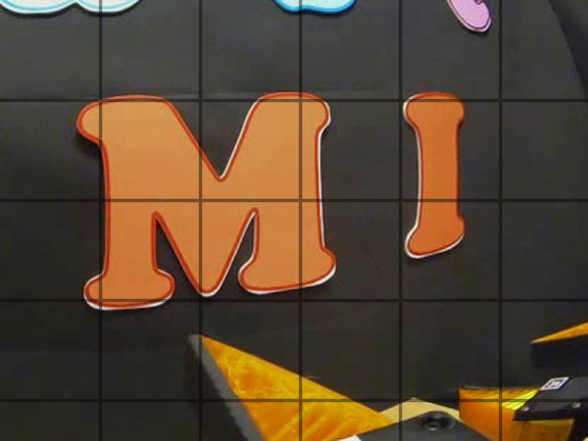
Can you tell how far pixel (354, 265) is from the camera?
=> Approximately 729 millimetres
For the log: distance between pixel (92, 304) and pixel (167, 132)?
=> Approximately 276 millimetres
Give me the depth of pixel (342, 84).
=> Approximately 729 millimetres
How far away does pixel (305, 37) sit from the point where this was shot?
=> Approximately 708 millimetres
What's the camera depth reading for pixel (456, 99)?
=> Approximately 845 millimetres
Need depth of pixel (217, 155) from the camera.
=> Approximately 604 millimetres
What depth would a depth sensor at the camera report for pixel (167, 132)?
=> Approximately 566 millimetres
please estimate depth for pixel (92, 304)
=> Approximately 541 millimetres
